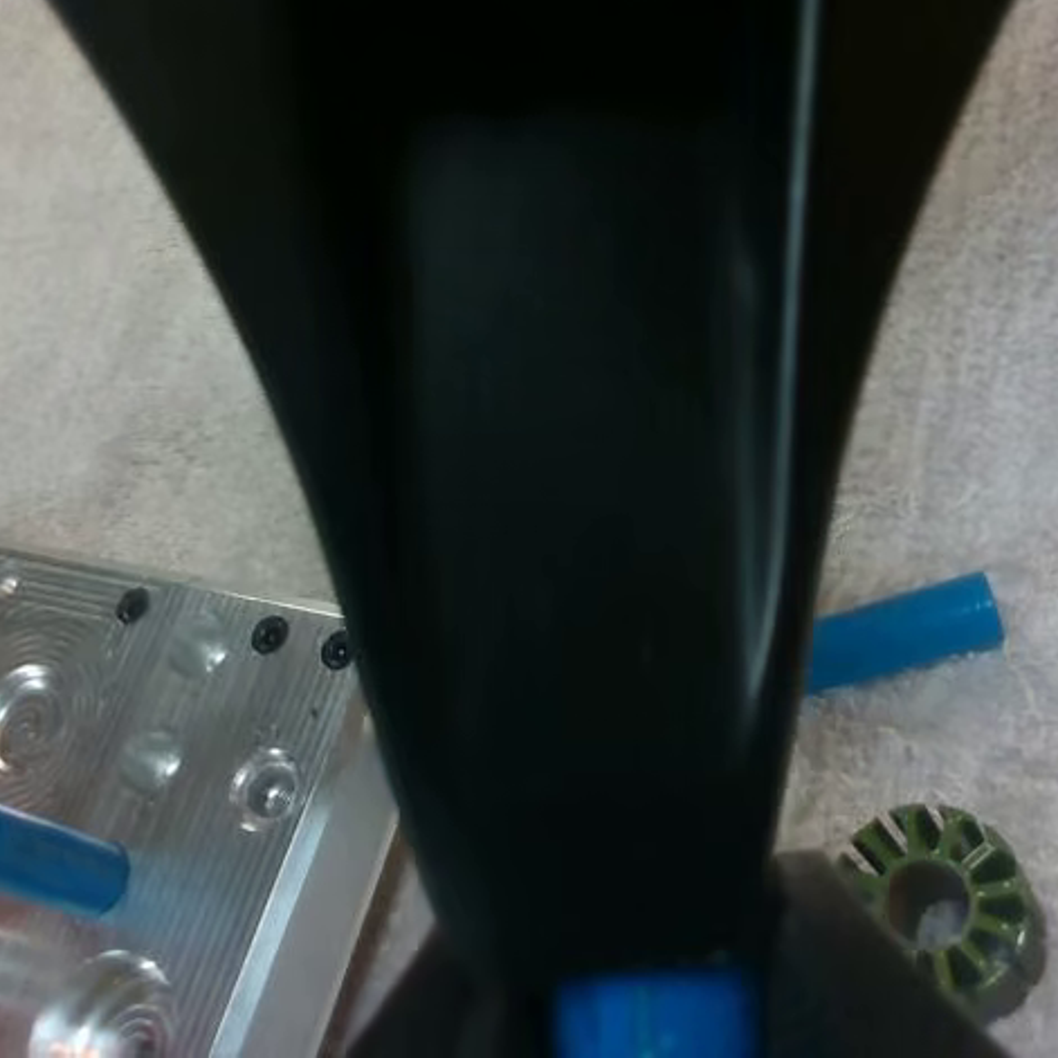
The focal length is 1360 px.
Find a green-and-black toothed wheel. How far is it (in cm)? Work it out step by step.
Pixel: (933, 872)
Edge pixels: (888, 816), (1030, 987)
Size in pixels = sqrt((1030 - 888)**2 + (987 - 816)**2) = 222 px
Physical size ~ 4.5 cm
Depth = focal length * physical size / size in pixels = 1360 * 4.5 / 222 = 27.6 cm
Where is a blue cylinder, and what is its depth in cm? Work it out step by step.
Pixel: (5, 850)
Edge pixels: (16, 894), (37, 819)
Size in pixels = sqrt((37 - 16)**2 + (894 - 819)**2) = 78 px
Physical size ~ 1.7 cm
Depth = focal length * physical size / size in pixels = 1360 * 1.7 / 78 = 29.6 cm
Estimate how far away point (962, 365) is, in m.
0.374
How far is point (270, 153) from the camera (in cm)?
6.7
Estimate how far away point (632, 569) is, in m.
0.082
